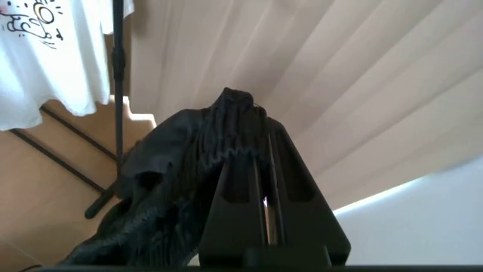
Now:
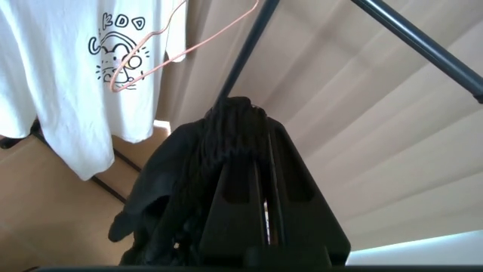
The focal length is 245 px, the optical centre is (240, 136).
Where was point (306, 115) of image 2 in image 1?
[244, 72]
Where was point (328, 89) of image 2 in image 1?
[258, 40]
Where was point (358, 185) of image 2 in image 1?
[306, 144]
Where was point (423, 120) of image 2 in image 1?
[349, 64]
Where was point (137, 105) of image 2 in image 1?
[66, 64]
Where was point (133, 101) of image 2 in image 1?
[61, 60]
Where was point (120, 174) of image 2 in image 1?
[73, 149]
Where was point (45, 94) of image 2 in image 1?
out of view
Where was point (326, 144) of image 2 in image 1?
[268, 102]
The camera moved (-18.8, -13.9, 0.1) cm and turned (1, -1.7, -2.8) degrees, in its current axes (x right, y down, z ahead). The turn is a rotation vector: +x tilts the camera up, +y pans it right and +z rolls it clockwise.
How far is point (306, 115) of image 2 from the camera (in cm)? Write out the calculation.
In image 1: (244, 72)
Lens distortion: small
With the camera's turn undone = (244, 72) rotated by (-1, 1.7, 2.8) degrees = (254, 77)
Disparity in x = 254 − 306 = -52 px
Pixels from centre = 254 − 240 = 14 px
Depth = (focal length × move right − pixels from centre × move ahead) ÷ disparity = (245 × (-18.8) − 14 × 0.1) ÷ (-52) = (-4606 − 1.4) ÷ (-52) = -4607.4 ÷ (-52) = 88.6 cm
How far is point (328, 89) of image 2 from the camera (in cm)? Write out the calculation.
In image 1: (258, 40)
Lens distortion: small
With the camera's turn undone = (258, 40) rotated by (-1, 1.7, 2.8) degrees = (270, 46)
Disparity in x = 270 − 328 = -58 px
Pixels from centre = 270 − 240 = 30 px
Depth = (focal length × move right − pixels from centre × move ahead) ÷ disparity = (245 × (-18.8) − 30 × 0.1) ÷ (-58) = (-4606 − 3) ÷ (-58) = -4609 ÷ (-58) = 79.5 cm
